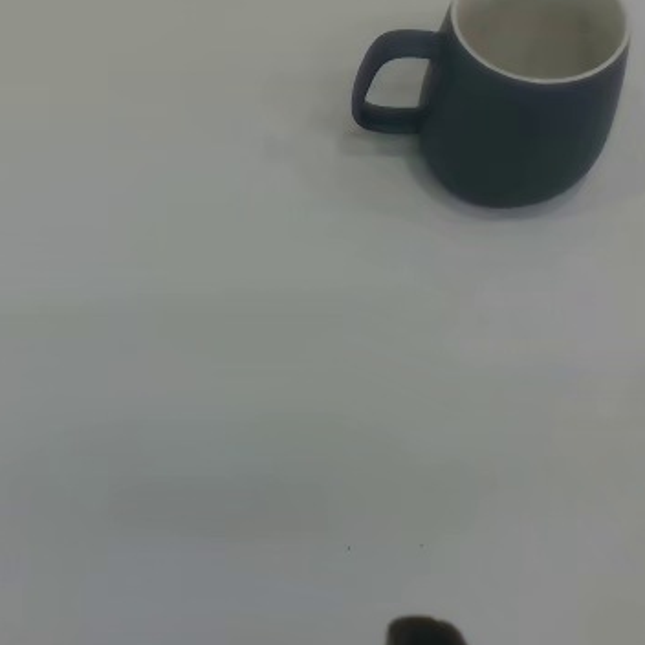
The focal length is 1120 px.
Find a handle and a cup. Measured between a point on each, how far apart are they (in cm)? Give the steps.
Handle: pixel (402, 43), depth ≈ 53.9 cm
Cup: pixel (521, 92), depth ≈ 50.0 cm
Gap in the image plane ≈ 5.9 cm
Depth gap = 53.9 - 50.0 = 3.9 cm
Distance = √(gap in the image plane² + depth gap²) = √(5.9² + 3.9²) = 7.1 cm
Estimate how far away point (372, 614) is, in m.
0.48
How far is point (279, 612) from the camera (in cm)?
48.3
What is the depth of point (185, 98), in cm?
60.2
